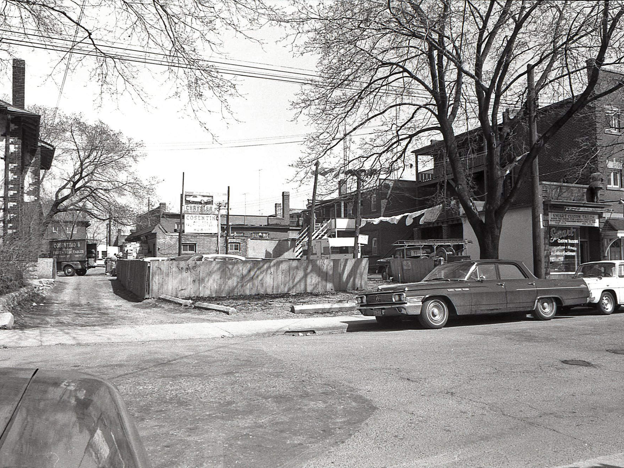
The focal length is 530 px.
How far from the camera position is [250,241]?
197 ft

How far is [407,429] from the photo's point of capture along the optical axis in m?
4.83

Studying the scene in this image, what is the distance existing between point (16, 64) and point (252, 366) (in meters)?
11.4

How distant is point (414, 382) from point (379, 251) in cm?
3923

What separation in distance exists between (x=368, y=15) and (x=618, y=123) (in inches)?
697

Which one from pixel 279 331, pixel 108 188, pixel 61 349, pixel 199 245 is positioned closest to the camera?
pixel 61 349

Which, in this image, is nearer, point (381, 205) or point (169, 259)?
point (169, 259)

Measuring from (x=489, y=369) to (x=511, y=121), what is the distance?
12.5 m

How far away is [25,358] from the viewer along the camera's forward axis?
8.25 meters

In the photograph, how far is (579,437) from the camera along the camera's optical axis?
4656 millimetres

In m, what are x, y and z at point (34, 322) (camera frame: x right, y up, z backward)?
(-6.80, -2.16, -12.90)

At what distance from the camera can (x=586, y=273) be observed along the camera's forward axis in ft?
51.4

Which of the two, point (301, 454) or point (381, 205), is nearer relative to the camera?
point (301, 454)

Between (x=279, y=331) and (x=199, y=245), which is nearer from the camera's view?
(x=279, y=331)

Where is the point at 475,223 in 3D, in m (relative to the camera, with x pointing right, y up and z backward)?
(5.35, 0.35, -17.43)

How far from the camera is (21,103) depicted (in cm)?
3004

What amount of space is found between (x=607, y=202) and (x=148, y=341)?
27778mm

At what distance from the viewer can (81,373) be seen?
221cm

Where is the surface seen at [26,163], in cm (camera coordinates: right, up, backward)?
(-1589, 392, -2936)

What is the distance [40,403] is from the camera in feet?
5.85

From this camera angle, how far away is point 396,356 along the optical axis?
26.8ft

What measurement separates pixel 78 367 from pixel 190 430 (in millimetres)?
3323

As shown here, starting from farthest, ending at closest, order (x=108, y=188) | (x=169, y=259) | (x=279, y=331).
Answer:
1. (x=108, y=188)
2. (x=169, y=259)
3. (x=279, y=331)
